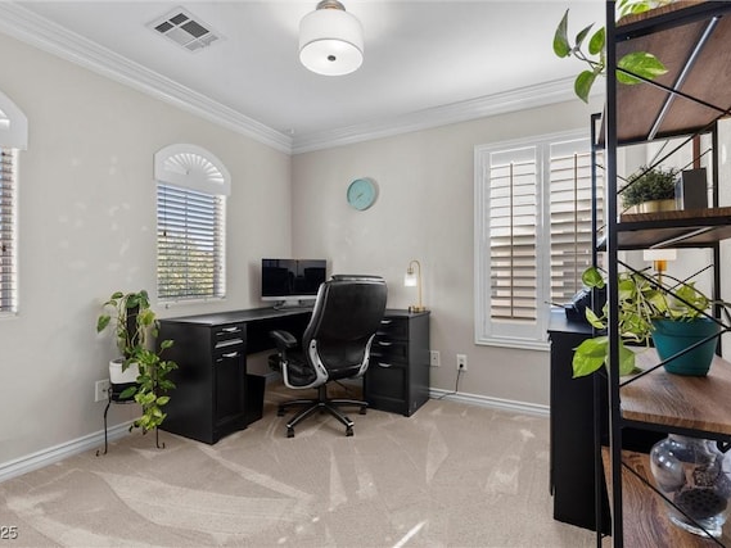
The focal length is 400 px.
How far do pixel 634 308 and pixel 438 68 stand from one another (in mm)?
2271

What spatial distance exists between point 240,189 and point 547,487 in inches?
128

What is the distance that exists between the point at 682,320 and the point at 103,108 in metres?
3.22

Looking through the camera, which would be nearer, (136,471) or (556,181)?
(136,471)

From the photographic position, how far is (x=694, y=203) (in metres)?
0.96

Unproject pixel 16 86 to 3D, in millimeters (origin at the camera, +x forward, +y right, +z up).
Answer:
(2160, -1954, 1049)

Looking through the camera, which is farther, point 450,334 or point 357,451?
point 450,334

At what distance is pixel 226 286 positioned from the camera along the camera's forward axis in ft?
11.5

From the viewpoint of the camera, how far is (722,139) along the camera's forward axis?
4.25ft

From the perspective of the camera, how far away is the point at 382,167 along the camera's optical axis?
3.79 meters

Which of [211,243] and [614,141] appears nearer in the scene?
[614,141]

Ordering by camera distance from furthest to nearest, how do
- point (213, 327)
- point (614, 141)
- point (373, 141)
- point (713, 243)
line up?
point (373, 141) > point (213, 327) > point (713, 243) > point (614, 141)

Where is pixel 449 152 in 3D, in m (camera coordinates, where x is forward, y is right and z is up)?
(3.48, 0.73, 1.07)

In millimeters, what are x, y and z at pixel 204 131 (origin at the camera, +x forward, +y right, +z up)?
(3305, -1358, 1205)

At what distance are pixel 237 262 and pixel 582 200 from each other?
9.55 feet

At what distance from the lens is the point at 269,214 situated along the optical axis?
4015 mm

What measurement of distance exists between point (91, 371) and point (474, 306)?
2.84 m

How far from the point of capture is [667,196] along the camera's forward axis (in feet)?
3.41

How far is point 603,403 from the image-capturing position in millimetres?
1578

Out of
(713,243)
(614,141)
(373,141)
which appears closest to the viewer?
(614,141)

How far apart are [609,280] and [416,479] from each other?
1.77 m

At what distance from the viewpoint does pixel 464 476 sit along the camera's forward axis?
219 cm

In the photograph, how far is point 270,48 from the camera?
2.47 metres
